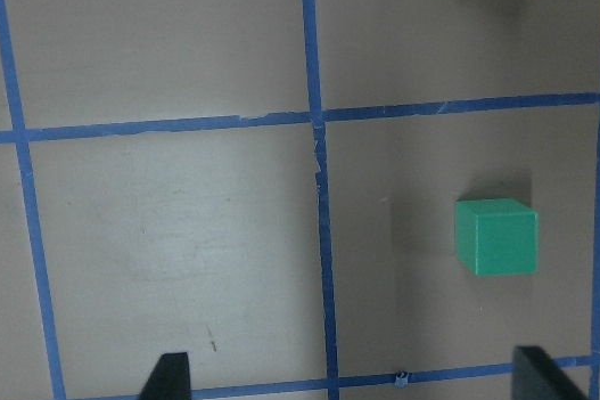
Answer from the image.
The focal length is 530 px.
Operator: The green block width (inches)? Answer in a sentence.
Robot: I'd say 2.6 inches.
